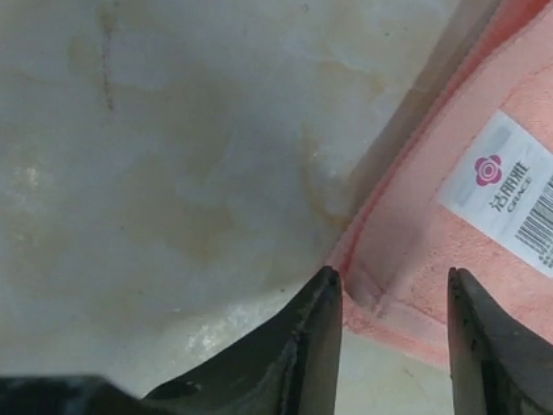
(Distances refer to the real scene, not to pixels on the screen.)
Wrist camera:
The spot at pixel (524, 122) and the spot at pixel (218, 122) are 3 inches apart.
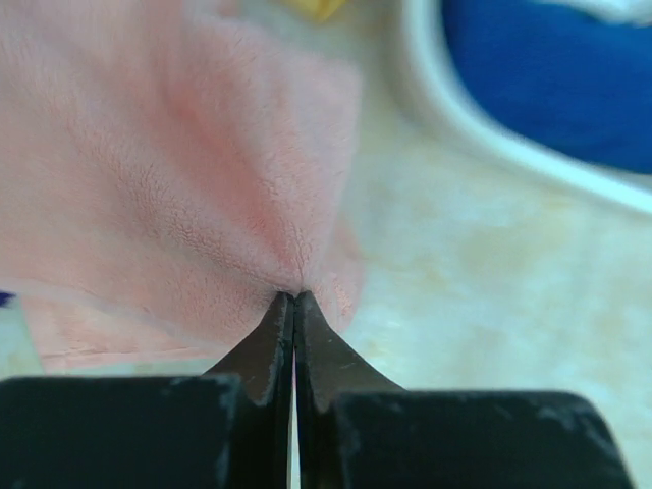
The spot at pixel (58, 268) and the spot at pixel (59, 26) are 4 inches apart.
